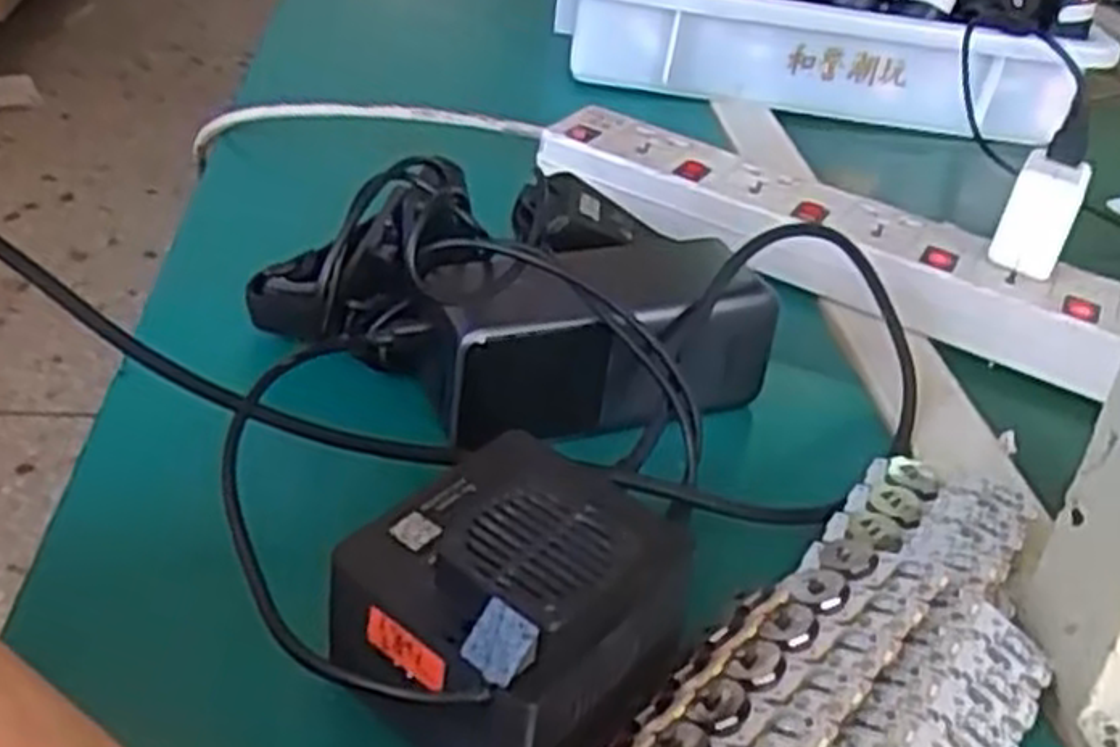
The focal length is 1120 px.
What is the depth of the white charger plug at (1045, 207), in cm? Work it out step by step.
Edge pixels: (1062, 163), (1016, 274)
Physical size: about 5.4 cm
Size in pixels = sqrt((1062 - 1016)^2 + (274 - 163)^2) = 120 px
Depth = focal length * physical size / size in pixels = 1120 * 5.4 / 120 = 50.4 cm
